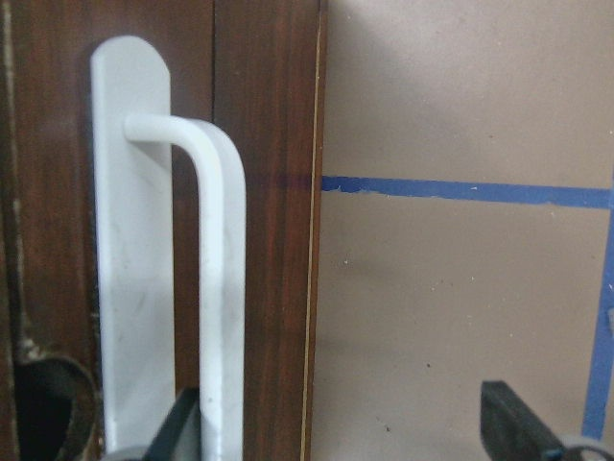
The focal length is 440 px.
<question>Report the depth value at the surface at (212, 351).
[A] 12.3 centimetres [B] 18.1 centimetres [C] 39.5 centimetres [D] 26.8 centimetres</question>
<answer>[A]</answer>
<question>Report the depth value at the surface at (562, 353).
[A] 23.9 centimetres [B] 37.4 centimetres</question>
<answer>[A]</answer>
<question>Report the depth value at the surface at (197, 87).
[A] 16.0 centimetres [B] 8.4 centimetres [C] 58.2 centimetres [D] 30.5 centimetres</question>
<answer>[A]</answer>
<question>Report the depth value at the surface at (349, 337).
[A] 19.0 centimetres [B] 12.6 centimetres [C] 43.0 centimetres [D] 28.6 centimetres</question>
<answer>[D]</answer>
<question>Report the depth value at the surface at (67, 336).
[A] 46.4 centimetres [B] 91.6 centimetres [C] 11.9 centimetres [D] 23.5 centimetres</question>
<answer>[C]</answer>
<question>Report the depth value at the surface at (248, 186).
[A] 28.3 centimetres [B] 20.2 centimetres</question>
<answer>[B]</answer>
